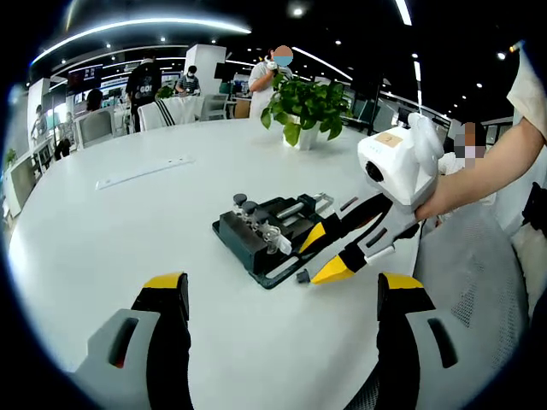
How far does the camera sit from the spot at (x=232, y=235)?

21.7 cm

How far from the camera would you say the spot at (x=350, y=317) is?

16.9 cm

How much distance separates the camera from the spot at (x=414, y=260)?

25.7 cm

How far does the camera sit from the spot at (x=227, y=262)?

22.0 cm

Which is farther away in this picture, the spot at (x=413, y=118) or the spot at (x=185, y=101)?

the spot at (x=185, y=101)

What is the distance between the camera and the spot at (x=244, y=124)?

107.2 cm

